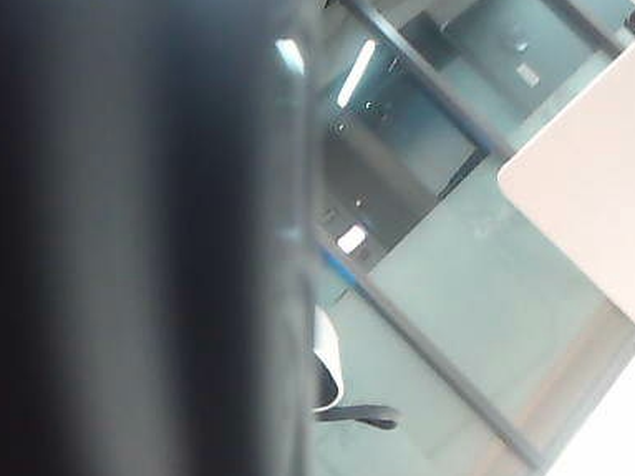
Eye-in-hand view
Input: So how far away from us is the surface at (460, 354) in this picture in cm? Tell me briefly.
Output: Estimated at 253 centimetres.
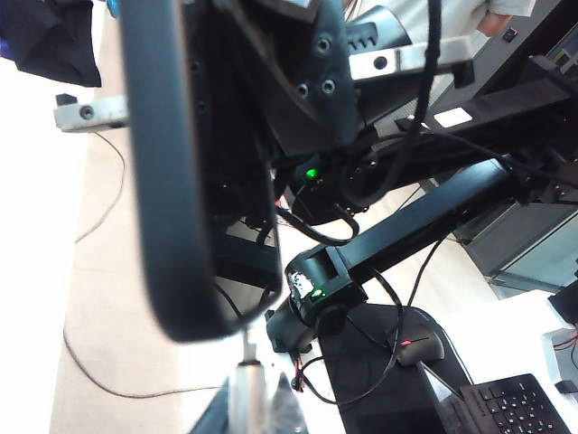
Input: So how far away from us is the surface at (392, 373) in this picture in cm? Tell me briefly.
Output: Estimated at 57 centimetres.
